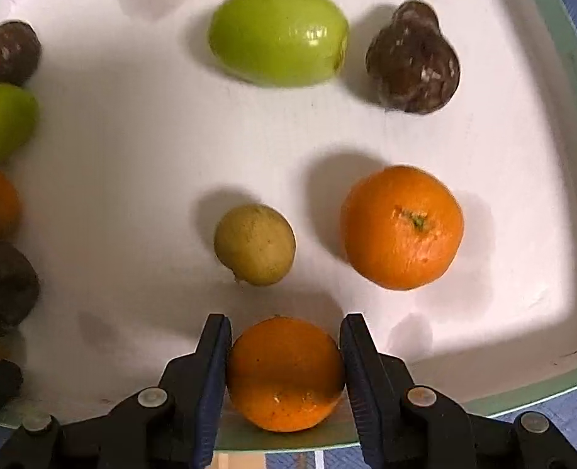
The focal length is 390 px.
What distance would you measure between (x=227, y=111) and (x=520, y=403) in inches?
5.85

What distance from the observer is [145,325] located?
13.5 centimetres

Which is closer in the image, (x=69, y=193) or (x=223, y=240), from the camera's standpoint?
(x=223, y=240)

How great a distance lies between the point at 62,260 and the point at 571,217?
0.703 ft

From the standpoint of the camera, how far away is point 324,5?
11.1 cm

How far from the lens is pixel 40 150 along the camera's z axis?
0.145m

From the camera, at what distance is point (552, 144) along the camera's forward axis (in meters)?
0.137

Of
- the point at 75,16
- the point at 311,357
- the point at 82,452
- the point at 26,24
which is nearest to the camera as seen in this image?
the point at 82,452

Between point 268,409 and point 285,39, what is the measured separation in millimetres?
112

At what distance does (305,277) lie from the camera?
0.135 m

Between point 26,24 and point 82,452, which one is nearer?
point 82,452

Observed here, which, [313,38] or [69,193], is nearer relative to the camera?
[313,38]

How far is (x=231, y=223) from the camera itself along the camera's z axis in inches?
4.65

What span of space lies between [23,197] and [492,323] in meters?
0.203

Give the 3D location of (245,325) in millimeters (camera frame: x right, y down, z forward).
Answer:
(-15, 32, 133)

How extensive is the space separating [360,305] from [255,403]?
52mm

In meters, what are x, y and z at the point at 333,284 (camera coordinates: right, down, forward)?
(0.016, 0.017, 0.134)

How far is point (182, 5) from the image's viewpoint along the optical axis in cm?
15.2

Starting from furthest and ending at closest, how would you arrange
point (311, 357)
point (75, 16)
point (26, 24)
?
point (75, 16) > point (26, 24) > point (311, 357)

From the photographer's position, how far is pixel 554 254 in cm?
13.2

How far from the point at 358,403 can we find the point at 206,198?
88 mm

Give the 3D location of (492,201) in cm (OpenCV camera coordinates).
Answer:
(8.0, -1.2, 13.5)

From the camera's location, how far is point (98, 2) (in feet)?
0.508
